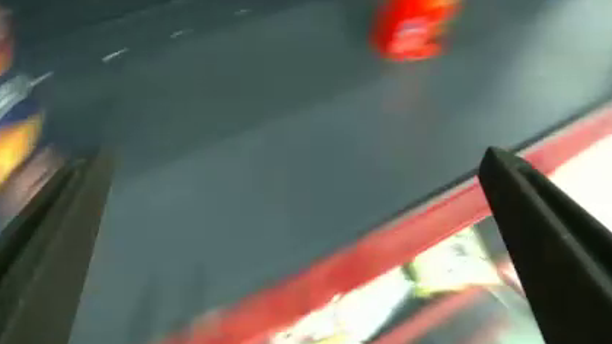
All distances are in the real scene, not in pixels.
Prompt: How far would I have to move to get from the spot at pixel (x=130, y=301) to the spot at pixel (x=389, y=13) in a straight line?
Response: 37.2 cm

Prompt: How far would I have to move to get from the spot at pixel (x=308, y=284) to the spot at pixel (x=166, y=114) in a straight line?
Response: 21.1 cm

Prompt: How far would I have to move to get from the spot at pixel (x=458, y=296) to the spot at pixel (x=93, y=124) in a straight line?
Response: 64.1 cm

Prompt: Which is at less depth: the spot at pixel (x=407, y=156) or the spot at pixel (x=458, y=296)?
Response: the spot at pixel (x=407, y=156)

